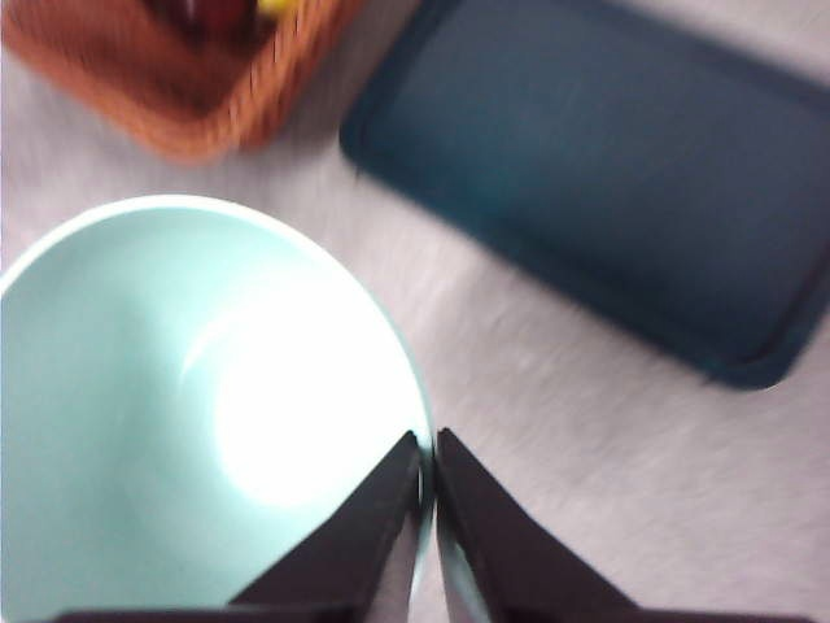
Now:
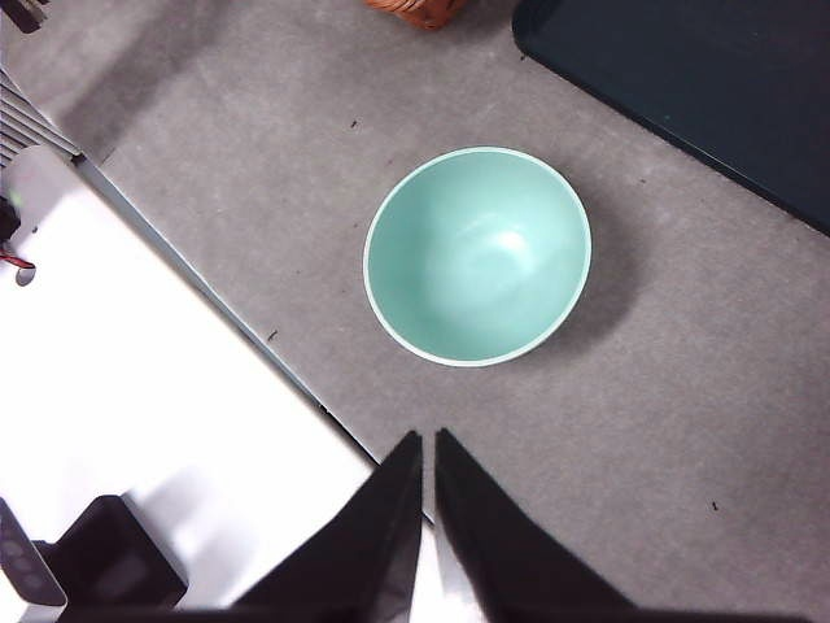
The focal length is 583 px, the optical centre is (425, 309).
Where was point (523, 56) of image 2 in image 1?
[358, 175]
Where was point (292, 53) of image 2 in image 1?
[101, 185]
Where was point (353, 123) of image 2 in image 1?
hidden
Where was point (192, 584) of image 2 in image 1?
out of view
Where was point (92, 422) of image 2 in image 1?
out of view
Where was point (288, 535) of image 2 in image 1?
out of view
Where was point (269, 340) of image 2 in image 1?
hidden
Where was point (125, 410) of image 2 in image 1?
out of view
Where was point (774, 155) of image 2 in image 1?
[631, 283]
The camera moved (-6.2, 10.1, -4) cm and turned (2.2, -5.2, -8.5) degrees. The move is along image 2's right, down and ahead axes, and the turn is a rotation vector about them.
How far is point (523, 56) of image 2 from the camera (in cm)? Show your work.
Same point in image 1: (358, 175)
Lens distortion: small
Corrected for the turn = (358, 175) rotated by (-2.2, 5.2, 8.5) degrees = (430, 194)
Disparity in y = 194 - 56 = 138 px
Pixels from centre = 194 - 309 = -115 px
Depth = (focal length * move down - pixels from centre * move ahead) / disparity = (583 * 10.1 - (-115) * (-4)) / 138 = (5888.3 - 460) / 138 = 5428.3 / 138 = 39.3 cm
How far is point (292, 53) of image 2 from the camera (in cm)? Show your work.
Same point in image 1: (101, 185)
Lens distortion: small
Corrected for the turn = (101, 185) rotated by (-2.2, 5.2, 8.5) degrees = (188, 173)
Disparity in y = 173 - 53 = 120 px
Pixels from centre = 173 - 309 = -136 px
Depth = (focal length * move down - pixels from centre * move ahead) / disparity = (583 * 10.1 - (-136) * (-4)) / 120 = (5888.3 - 544) / 120 = 5344.3 / 120 = 44.5 cm
